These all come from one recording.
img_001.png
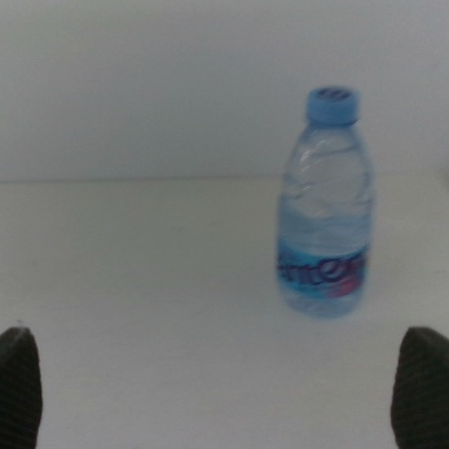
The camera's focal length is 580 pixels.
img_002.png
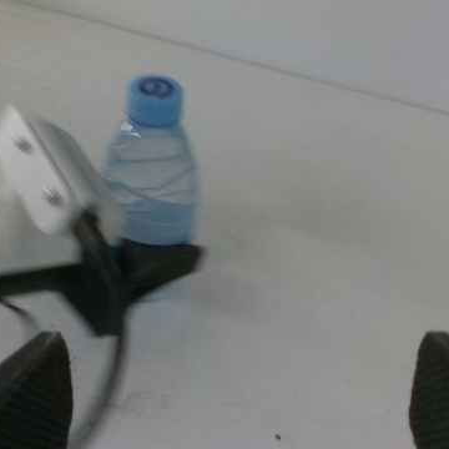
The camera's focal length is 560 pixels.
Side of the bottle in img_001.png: right.
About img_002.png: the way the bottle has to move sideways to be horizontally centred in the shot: right.
